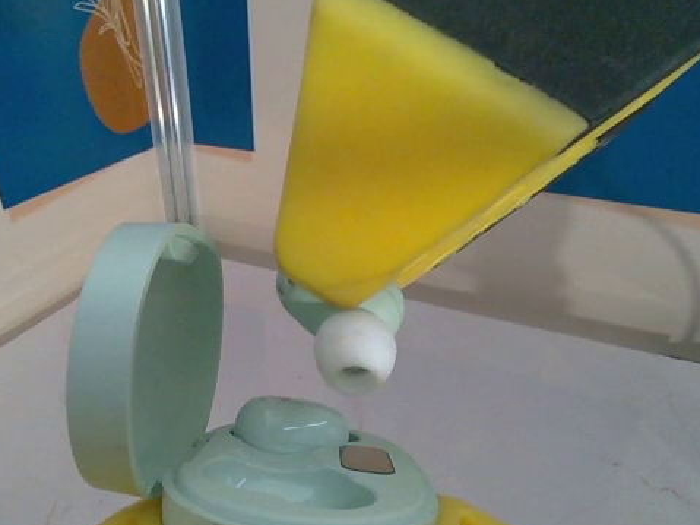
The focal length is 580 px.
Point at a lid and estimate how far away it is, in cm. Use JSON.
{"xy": [157, 354], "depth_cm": 9.8}
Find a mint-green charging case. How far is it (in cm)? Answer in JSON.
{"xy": [300, 518], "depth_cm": 6.6}
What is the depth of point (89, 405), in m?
0.065
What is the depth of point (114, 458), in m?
0.067
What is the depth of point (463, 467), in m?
0.456
